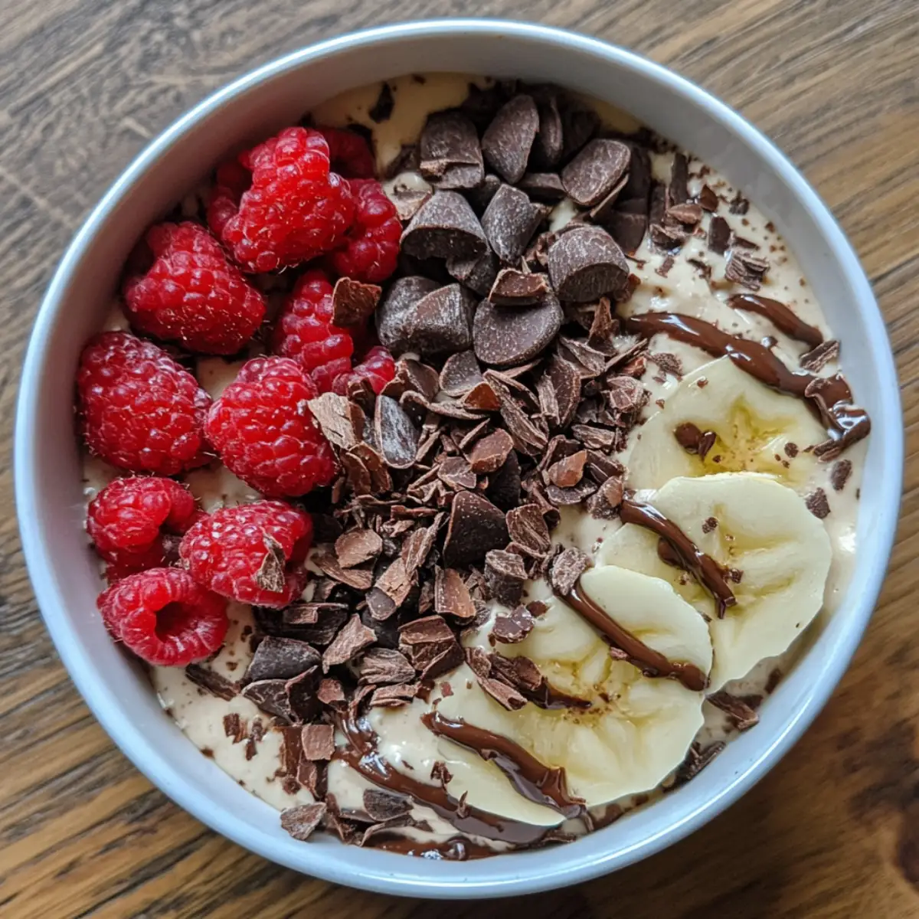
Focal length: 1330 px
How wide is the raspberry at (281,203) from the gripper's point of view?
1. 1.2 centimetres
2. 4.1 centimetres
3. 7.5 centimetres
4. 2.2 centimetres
4

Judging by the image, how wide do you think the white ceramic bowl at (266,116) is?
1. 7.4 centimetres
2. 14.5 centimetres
2

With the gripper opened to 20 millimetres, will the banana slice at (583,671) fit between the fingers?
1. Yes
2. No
2

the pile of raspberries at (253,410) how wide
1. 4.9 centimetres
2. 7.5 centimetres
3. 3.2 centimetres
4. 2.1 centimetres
1

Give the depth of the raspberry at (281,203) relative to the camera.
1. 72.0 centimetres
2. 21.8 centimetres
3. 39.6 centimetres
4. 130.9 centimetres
2

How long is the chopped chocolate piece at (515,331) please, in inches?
0.6 inches

